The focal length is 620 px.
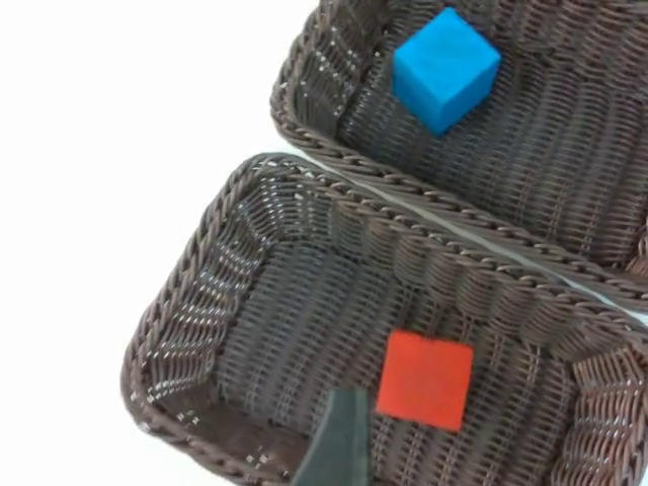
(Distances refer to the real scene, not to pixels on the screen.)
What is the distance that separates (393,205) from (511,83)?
0.143 m

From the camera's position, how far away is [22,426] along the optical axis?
433mm

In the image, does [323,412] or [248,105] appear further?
[248,105]

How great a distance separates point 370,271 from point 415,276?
1.29 inches

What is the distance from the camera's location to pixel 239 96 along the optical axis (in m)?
0.476

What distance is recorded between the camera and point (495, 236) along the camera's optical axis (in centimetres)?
37.1

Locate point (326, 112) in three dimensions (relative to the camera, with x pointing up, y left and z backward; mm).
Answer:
(101, -3, -423)

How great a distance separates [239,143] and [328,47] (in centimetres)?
10.4

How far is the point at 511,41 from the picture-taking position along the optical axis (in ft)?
1.472

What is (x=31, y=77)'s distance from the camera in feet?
1.610

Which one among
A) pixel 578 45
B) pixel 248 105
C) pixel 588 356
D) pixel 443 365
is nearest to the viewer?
pixel 443 365

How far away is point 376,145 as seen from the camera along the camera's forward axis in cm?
44.0

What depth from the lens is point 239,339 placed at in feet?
1.378

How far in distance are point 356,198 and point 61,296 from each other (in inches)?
9.04

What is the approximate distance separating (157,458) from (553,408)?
0.264 meters

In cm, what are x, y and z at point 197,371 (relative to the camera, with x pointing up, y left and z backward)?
(-7.3, 8.2, -40.9)

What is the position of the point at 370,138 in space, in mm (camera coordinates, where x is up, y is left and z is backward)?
(88, -34, -442)

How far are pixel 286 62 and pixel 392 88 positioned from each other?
89mm

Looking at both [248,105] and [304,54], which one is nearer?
[304,54]

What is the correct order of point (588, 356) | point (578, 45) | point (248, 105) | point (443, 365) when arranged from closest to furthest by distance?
point (443, 365)
point (588, 356)
point (578, 45)
point (248, 105)

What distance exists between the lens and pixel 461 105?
1.350 ft

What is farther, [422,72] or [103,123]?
[103,123]

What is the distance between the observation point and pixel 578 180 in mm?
426
